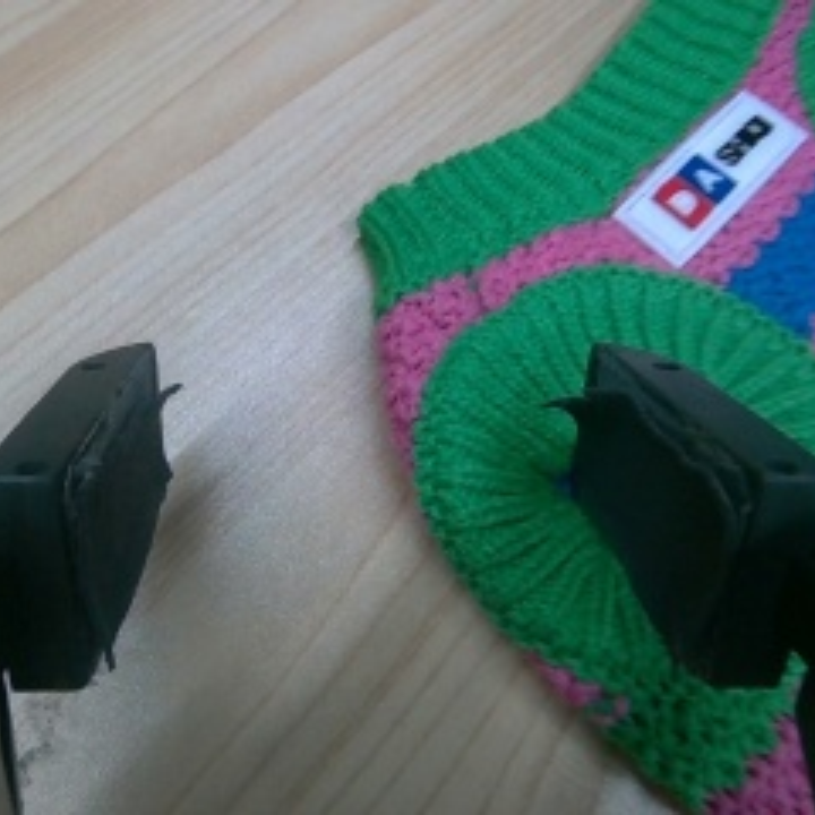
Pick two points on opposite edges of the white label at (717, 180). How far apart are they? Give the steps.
Real span ≈ 1.5 cm
Edge pixels: (683, 146), (743, 206)
Span in pixels = √((743 - 683)² + (206 - 146)²) = 85 px
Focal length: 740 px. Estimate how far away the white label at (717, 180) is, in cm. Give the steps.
Distance from the camera = focal length · real span / span in pixels = 740 · 1.5 / 85 = 13.1 cm
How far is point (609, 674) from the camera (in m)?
0.097
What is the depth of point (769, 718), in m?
0.083
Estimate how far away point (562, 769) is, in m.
0.098
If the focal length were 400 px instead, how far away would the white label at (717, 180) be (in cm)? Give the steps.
Distance from the camera = focal length · real span / span in pixels = 400 · 1.5 / 85 = 7.1 cm
